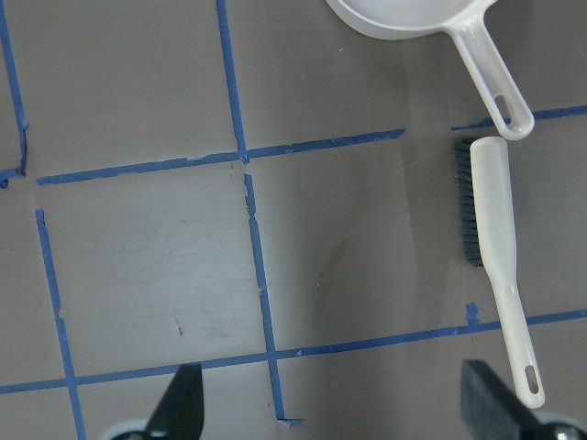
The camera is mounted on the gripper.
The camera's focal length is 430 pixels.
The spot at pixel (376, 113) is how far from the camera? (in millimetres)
Depth: 477 mm.
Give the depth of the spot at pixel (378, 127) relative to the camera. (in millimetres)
The spot at pixel (378, 127) sits about 479 mm away.
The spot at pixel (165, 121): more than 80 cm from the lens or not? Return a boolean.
false
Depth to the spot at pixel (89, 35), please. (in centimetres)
I'd say 46.5 cm.
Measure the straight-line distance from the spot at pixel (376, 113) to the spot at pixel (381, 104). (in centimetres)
Close to 1.1 cm.
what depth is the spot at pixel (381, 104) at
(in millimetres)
Looks like 477 mm.
